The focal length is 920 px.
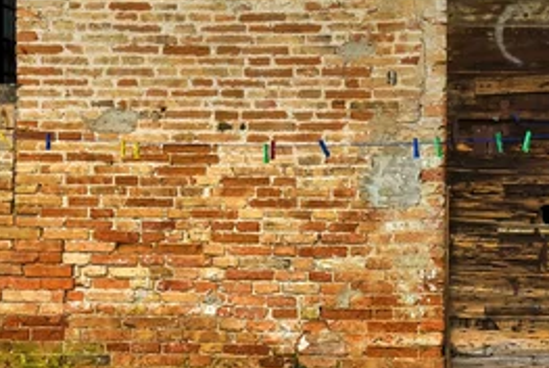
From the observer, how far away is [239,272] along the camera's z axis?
5.66 m

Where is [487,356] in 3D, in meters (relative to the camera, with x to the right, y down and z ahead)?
(1.30, 1.05, 5.87)

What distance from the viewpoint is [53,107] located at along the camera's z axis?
221 inches

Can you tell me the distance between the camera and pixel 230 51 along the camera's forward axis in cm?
560

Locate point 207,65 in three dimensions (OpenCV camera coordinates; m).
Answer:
(-0.41, -0.73, 5.60)

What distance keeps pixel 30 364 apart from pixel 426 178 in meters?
2.69

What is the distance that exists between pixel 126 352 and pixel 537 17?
3258 millimetres

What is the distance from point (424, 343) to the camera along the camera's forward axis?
18.7ft

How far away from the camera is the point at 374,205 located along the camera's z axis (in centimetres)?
567

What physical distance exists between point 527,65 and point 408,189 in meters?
1.06

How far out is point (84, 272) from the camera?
18.6ft

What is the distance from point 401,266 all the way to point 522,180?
0.93 meters

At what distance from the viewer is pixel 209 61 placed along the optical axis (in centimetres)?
560

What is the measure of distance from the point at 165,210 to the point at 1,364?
1.40 m

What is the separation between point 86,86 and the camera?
221 inches

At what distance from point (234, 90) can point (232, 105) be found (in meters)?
0.09

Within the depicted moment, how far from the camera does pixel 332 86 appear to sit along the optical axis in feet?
18.4

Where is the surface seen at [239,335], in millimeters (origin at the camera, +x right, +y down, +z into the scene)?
(-222, 919, 5677)
